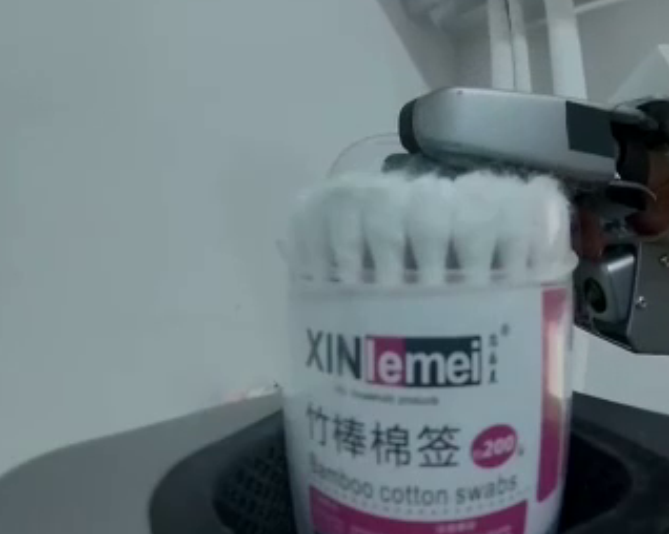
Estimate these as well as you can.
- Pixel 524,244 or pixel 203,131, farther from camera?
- Pixel 203,131
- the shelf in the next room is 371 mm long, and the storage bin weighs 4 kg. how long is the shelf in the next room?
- 371 mm
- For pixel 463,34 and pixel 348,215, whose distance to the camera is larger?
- Pixel 463,34
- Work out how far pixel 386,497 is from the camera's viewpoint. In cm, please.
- 6.5 cm
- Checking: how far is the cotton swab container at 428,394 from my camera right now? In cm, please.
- 5.9 cm
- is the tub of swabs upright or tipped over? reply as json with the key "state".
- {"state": "upright"}
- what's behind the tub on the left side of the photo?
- a plain, pale wall
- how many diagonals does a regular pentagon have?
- a regular pentagon has five diagonals.
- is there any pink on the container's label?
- yes, the label has pink parts on it.
